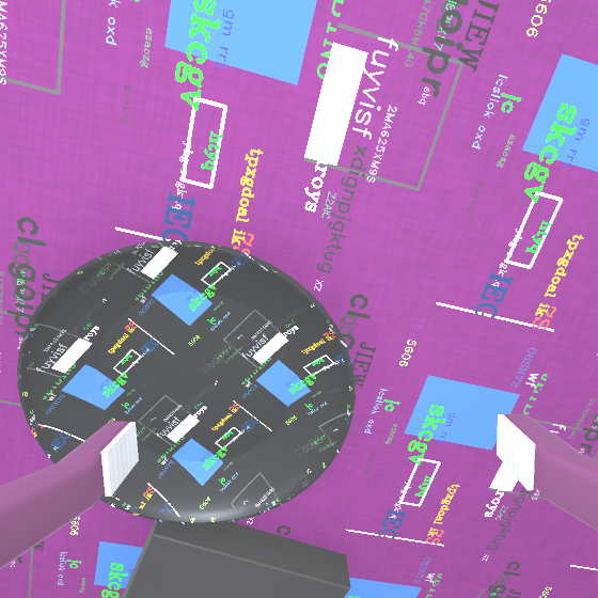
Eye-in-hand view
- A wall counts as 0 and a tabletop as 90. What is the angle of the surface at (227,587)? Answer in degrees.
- approximately 90°
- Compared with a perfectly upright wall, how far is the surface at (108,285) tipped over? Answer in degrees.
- approximately 63°
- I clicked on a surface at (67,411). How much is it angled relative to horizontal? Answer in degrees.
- approximately 27°
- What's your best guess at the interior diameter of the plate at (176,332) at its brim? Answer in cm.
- approximately 15cm
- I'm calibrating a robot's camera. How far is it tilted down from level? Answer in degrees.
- approximately 68°
